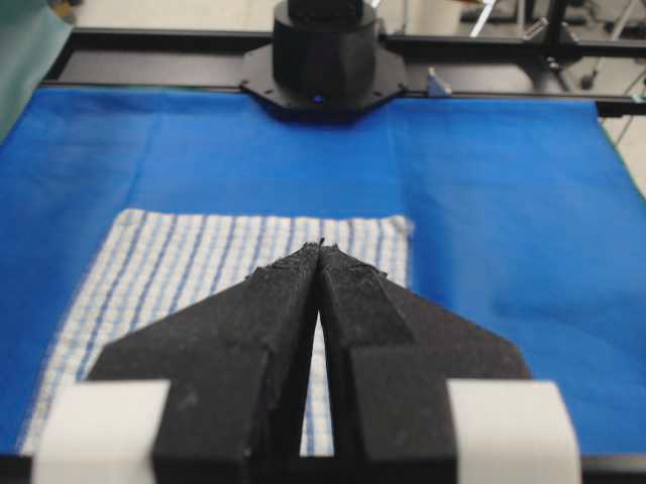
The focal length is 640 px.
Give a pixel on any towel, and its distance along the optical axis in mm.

(203, 273), 521 mm

